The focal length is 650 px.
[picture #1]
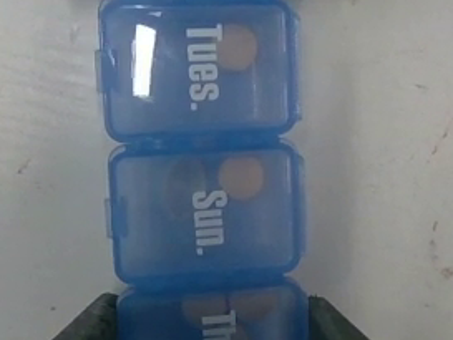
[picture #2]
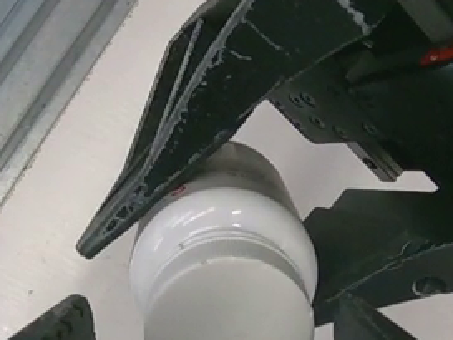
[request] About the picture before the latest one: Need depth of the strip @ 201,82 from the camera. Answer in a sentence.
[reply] The depth of the strip @ 201,82 is 0.13 meters.
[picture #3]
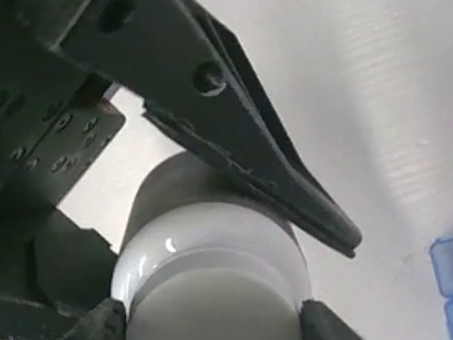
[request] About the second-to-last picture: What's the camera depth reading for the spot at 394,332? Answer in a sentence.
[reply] The spot at 394,332 sits 0.12 meters from the camera.
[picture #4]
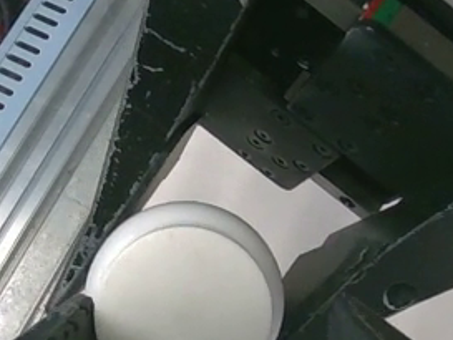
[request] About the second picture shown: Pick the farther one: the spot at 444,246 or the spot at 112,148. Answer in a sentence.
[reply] When the spot at 444,246 and the spot at 112,148 are compared by camera distance, the farther is the spot at 112,148.
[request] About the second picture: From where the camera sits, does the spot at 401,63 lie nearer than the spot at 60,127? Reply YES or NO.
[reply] YES.
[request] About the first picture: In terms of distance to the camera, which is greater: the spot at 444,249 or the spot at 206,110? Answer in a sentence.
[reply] Ranking the spot at 444,249 and the spot at 206,110 by depth, the farther comes out as the spot at 444,249.
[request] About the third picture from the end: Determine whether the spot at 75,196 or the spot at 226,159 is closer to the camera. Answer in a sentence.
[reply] Looking at the spot at 75,196 and the spot at 226,159, what sits nearer the lens is the spot at 226,159.
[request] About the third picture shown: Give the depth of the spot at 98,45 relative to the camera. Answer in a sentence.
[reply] In camera coordinates, the spot at 98,45 has a depth of 0.12 meters.
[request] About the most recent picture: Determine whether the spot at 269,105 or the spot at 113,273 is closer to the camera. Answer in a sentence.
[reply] Of the spot at 269,105 and the spot at 113,273, the lower depth value goes to the spot at 113,273.
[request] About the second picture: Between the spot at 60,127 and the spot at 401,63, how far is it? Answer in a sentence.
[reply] The spot at 401,63 and the spot at 60,127 sit about 0.28 meters from each other.
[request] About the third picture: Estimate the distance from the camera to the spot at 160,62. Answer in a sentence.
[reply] The depth of the spot at 160,62 is 0.13 meters.
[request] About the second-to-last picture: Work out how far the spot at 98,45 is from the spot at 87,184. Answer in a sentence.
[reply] A straight line from the spot at 98,45 to the spot at 87,184 would be 0.28 meters long.
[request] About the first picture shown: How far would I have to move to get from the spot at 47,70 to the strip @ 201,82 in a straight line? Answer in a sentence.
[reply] The straight-line distance between the spot at 47,70 and the strip @ 201,82 is 0.04 meters.
